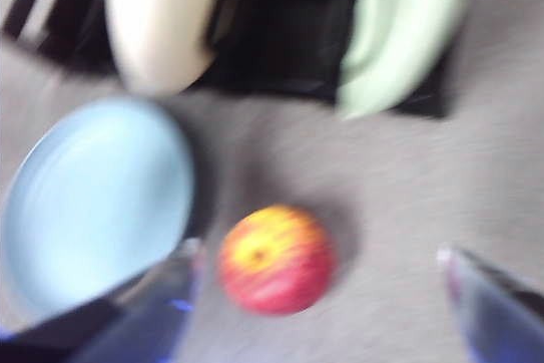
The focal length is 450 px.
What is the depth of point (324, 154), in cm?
35.9
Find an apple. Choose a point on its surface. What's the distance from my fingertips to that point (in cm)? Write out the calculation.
Where the fingertips would meet: at (323, 255), depth ≈ 13.4 cm
Apple: at (277, 261), depth ≈ 27.6 cm
Ahead = object depth − fingertip depth = 27.6 − 13.4 = 14.2 cm
Right of the fingertips ≈ -2.8 cm
Down from the fingertips ≈ 3.1 cm
Total distance = √(ahead² + right² + down²) = √(14.2² + (-2.8)² + 3.1²) = 14.8 cm
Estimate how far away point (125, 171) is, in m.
0.414
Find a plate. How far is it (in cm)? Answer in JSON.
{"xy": [96, 201], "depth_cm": 41.3}
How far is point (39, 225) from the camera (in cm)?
41.9
